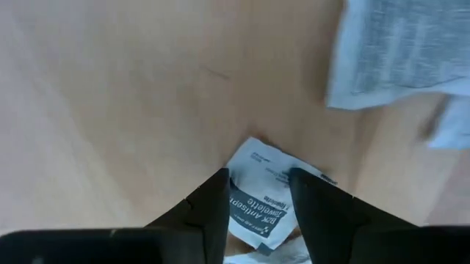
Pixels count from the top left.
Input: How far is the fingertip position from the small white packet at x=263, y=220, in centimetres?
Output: About 2.4 cm from the small white packet at x=263, y=220.
